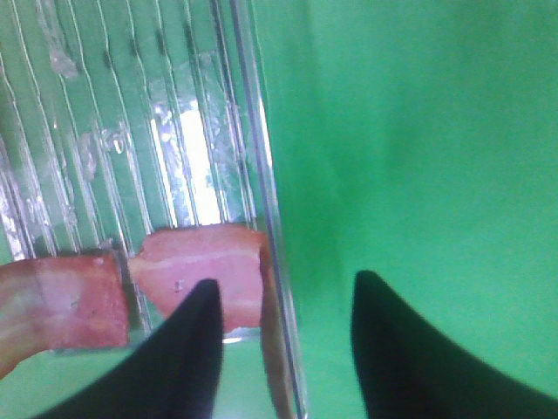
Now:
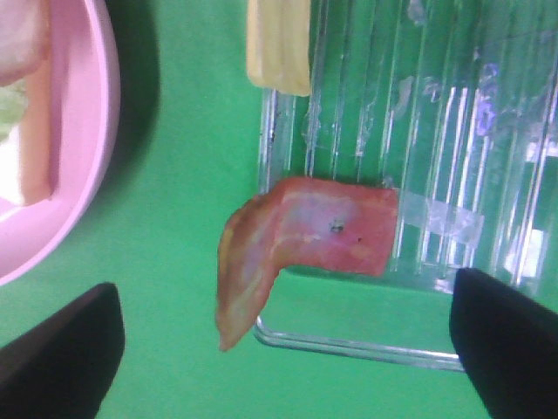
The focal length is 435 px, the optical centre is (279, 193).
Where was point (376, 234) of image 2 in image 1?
[106, 303]
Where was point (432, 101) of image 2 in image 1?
[118, 152]
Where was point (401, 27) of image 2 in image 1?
[58, 85]
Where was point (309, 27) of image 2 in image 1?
out of view
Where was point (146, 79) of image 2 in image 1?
out of view
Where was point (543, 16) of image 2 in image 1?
[190, 37]
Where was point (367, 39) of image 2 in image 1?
[32, 106]
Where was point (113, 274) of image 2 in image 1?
out of view
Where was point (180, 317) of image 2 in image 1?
out of view
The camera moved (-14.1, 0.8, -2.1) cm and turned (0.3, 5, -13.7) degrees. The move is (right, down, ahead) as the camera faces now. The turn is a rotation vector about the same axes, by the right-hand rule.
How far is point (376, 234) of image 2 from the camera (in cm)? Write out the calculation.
Same point in image 1: (106, 303)
Lens distortion: small
Corrected for the turn = (106, 303) rotated by (-0.3, -5, 13.7) degrees = (38, 259)
Shift in x = 38 - 376 = -338 px
Pixels from centre = 38 - 279 = -241 px
Depth = (focal length * move right - pixels from centre * move ahead) / shift = (435 * (-14.1) - (-241) * (-2.1)) / (-338) = (-6133.5 - 506.1) / (-338) = -6639.6 / (-338) = 19.6 cm
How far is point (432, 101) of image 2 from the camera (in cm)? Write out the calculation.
Same point in image 1: (118, 152)
Lens distortion: small
Corrected for the turn = (118, 152) rotated by (-0.3, -5, 13.7) degrees = (89, 110)
Shift in x = 89 - 432 = -343 px
Pixels from centre = 89 - 279 = -190 px
Depth = (focal length * move right - pixels from centre * move ahead) / shift = (435 * (-14.1) - (-190) * (-2.1)) / (-343) = (-6133.5 - 399) / (-343) = -6532.5 / (-343) = 19.0 cm
